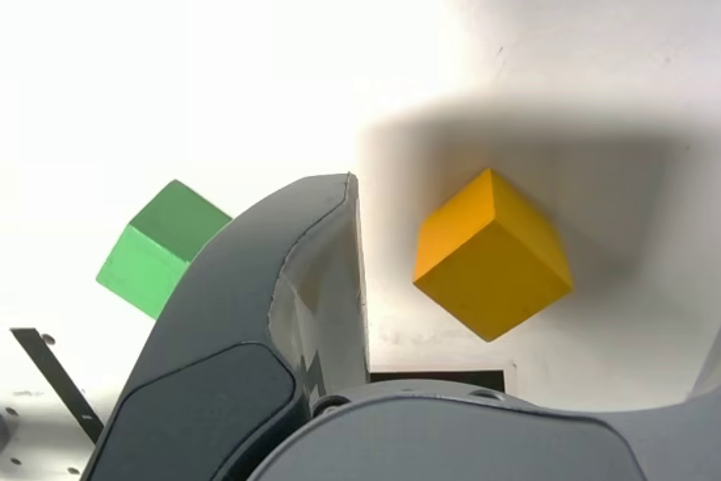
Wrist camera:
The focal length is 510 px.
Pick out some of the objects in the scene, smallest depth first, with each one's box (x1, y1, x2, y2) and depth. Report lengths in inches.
orange cube: [414, 170, 573, 342]; 6.9 in
green cube: [97, 180, 230, 318]; 8.0 in

